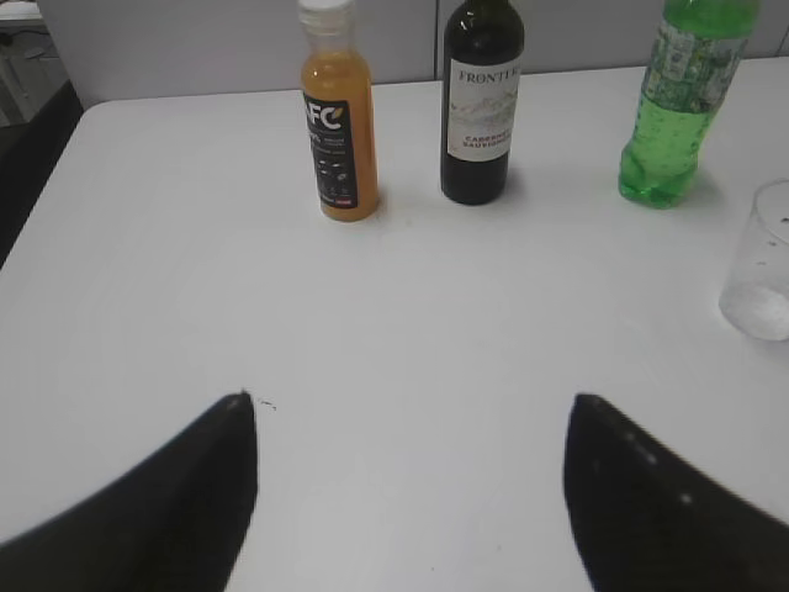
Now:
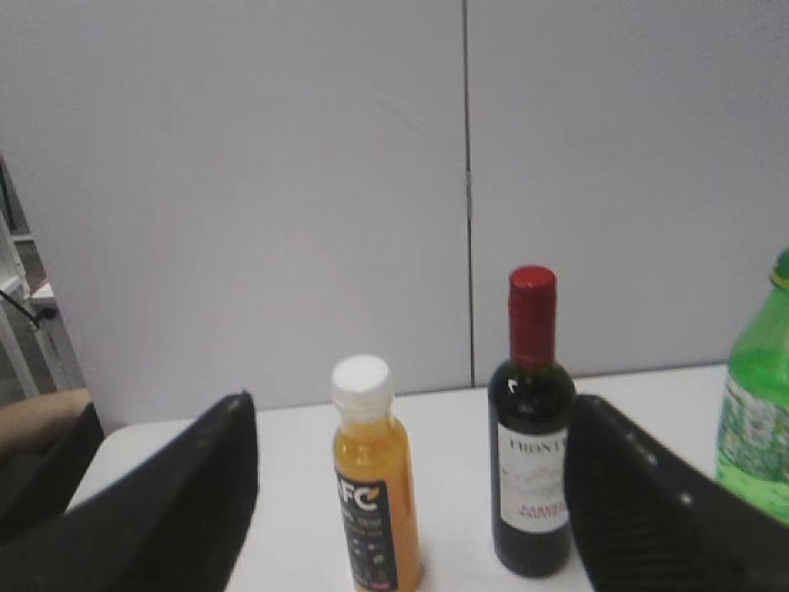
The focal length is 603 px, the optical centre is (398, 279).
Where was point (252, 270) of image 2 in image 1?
out of view
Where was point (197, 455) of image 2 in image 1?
on the gripper
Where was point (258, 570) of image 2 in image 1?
[239, 205]
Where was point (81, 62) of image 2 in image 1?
out of view
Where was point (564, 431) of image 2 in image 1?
[508, 60]
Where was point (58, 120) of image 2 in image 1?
out of view
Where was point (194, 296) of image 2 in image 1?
out of view
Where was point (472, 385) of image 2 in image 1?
[434, 77]
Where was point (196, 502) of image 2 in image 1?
on the gripper
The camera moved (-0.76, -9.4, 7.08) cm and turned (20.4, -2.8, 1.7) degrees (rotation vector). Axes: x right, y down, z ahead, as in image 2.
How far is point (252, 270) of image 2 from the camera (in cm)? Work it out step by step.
In image 1: out of view, so can't triangulate
Depth ≈ 58.9 cm
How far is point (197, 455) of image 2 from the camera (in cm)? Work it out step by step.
In image 1: it moves with the camera, so can't triangulate
Depth ≈ 9.3 cm
